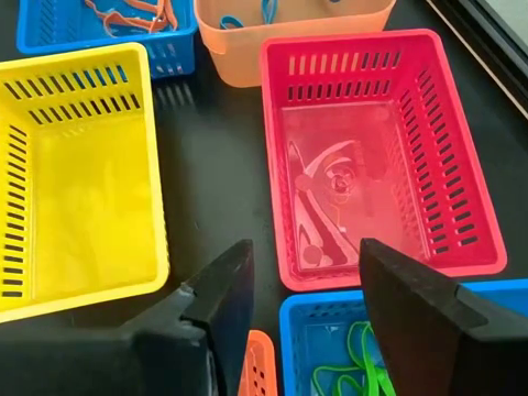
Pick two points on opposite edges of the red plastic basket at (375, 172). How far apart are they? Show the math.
Physical span ≈ 11.5 cm
Edge pixels: (268, 167), (473, 148)
Span in pixels = √((473 − 268)² + (167 − 148)²) = 206 px
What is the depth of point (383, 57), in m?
0.24
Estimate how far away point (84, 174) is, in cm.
24.9
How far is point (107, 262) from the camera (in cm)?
22.8
